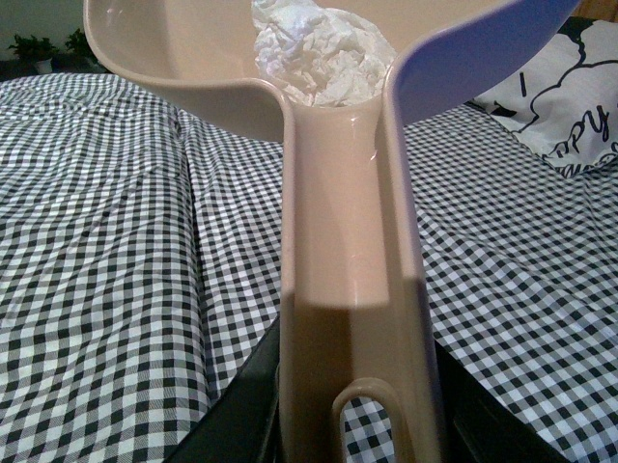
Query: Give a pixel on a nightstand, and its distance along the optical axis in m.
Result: This photo doesn't show any nightstand.
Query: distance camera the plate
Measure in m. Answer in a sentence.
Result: I can't see the plate here.
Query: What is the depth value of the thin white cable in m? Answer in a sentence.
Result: I can't see the thin white cable here.
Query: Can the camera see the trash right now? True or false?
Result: true
